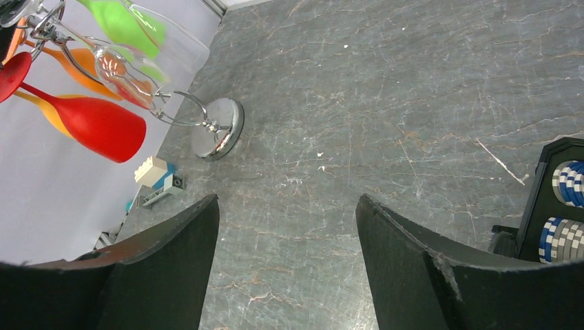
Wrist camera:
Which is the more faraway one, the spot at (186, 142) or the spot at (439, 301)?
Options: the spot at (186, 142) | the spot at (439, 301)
the spot at (186, 142)
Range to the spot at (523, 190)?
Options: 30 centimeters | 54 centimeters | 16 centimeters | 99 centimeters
30 centimeters
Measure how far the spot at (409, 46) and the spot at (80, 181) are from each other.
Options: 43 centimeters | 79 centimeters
79 centimeters
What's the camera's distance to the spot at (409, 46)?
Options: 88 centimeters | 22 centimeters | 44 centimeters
44 centimeters
